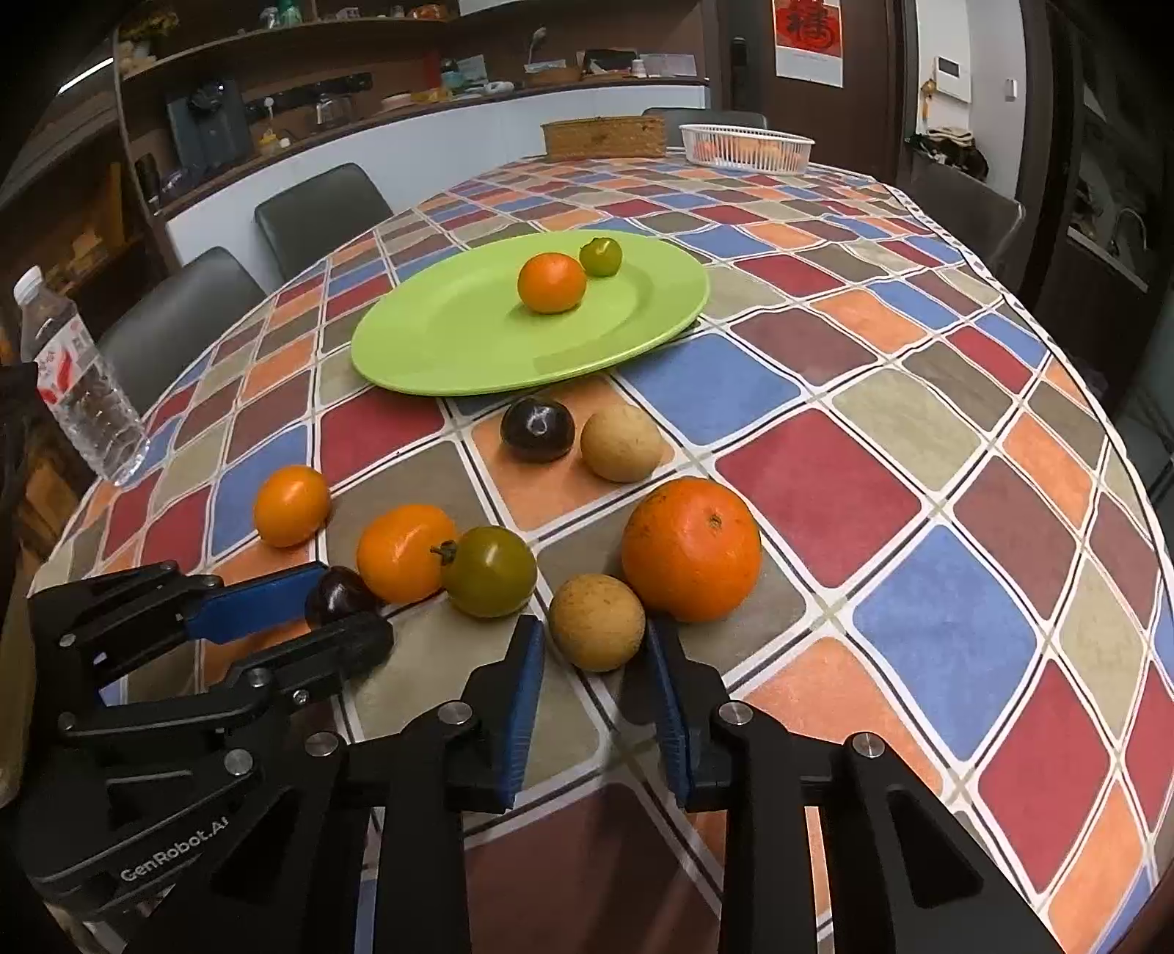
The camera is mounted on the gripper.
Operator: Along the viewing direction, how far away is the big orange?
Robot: 11.3 cm
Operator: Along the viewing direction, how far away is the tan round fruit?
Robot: 11.3 cm
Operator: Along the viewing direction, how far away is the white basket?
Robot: 58.0 cm
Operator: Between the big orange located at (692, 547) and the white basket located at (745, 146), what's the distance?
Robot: 83.3 cm
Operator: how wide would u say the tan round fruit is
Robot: 2.7 cm
